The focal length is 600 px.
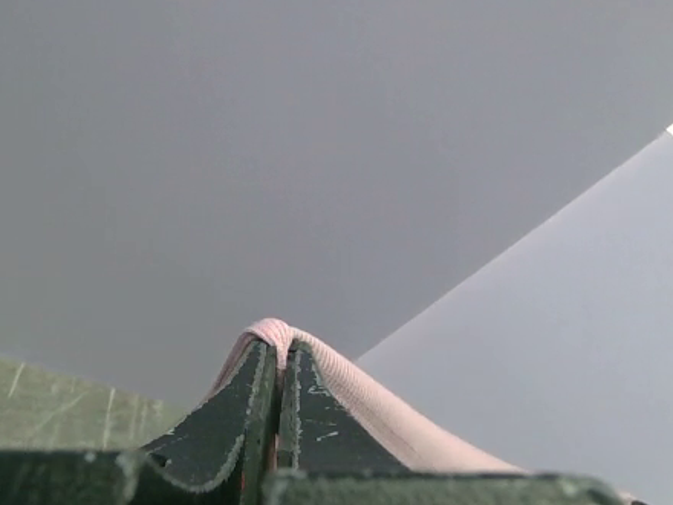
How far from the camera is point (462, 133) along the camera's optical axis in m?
0.798

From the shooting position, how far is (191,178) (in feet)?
2.269

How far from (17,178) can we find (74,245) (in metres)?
0.113

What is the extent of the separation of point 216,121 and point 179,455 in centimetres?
61.1

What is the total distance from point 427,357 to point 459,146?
38.4 cm

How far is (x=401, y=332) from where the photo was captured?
1.073 meters

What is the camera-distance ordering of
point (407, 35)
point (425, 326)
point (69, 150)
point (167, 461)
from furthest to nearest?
point (425, 326)
point (407, 35)
point (69, 150)
point (167, 461)

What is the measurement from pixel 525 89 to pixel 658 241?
0.323 metres

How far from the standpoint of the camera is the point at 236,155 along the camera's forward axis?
2.268 ft

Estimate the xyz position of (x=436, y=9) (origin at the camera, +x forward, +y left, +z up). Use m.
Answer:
(0.654, -0.106, 0.258)

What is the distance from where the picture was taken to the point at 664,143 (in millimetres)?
946

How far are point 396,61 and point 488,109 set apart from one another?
16.5 centimetres

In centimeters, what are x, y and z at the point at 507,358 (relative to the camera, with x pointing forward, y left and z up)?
(94.1, -26.6, -16.7)

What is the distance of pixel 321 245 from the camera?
0.852 m

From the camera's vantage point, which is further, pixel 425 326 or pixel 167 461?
pixel 425 326

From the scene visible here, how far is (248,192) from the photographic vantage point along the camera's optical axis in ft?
2.416

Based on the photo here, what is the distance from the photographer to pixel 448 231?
93.3 centimetres

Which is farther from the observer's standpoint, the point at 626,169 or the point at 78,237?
the point at 626,169

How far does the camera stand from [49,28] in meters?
0.526

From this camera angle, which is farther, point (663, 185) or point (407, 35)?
point (663, 185)

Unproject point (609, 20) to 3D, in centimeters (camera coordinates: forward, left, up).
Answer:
(75.2, -33.1, 28.1)

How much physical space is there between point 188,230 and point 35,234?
176 mm

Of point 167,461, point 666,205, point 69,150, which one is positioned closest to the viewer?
point 167,461
